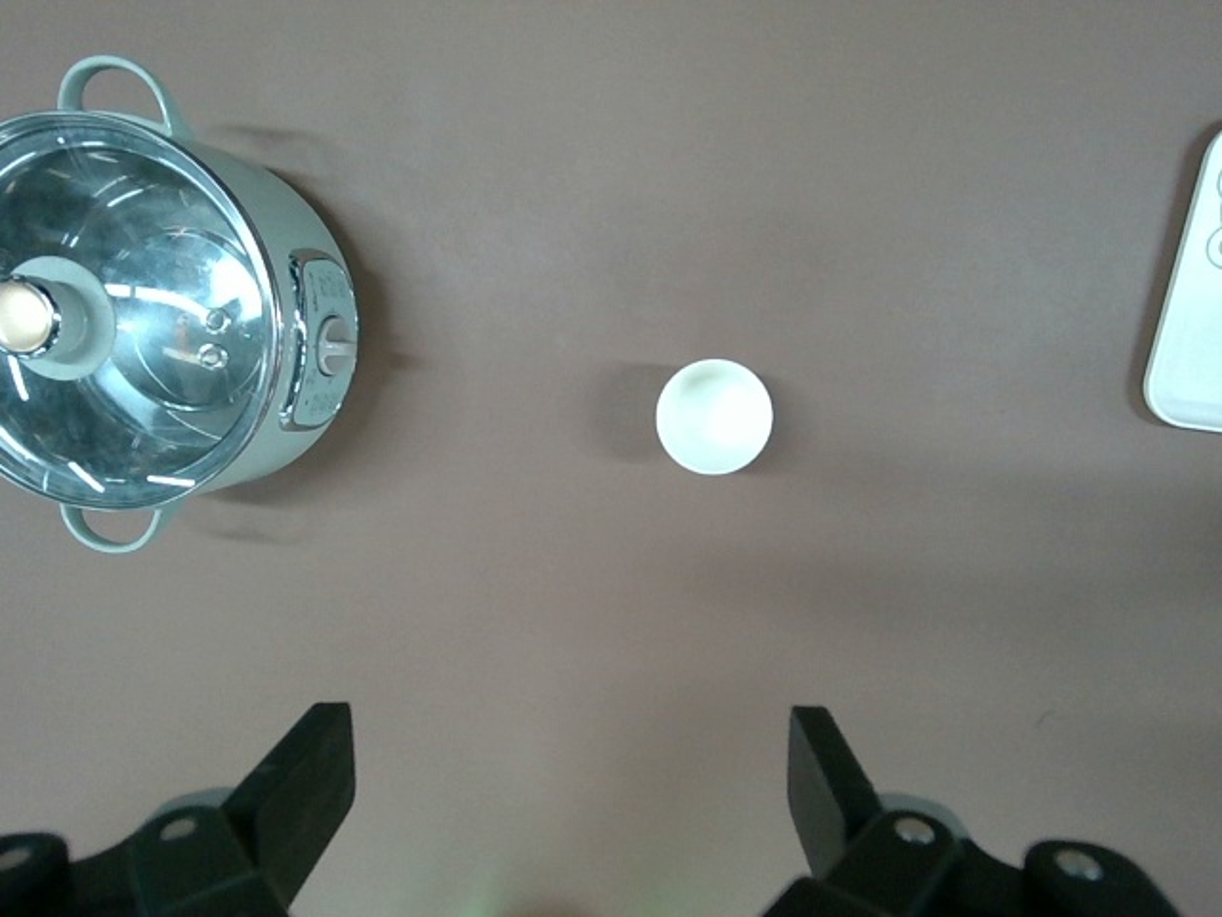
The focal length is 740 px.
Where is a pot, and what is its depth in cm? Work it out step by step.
Pixel: (180, 300)
Edges: (178, 111), (178, 507)
Size in pixels = 507 − 111 = 396 px
Real size ≈ 25.0 cm
Depth = focal length × real size ÷ size in pixels = 740 × 25.0 ÷ 396 = 46.7 cm
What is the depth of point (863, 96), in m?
0.53
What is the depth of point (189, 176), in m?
0.44
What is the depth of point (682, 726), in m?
0.62
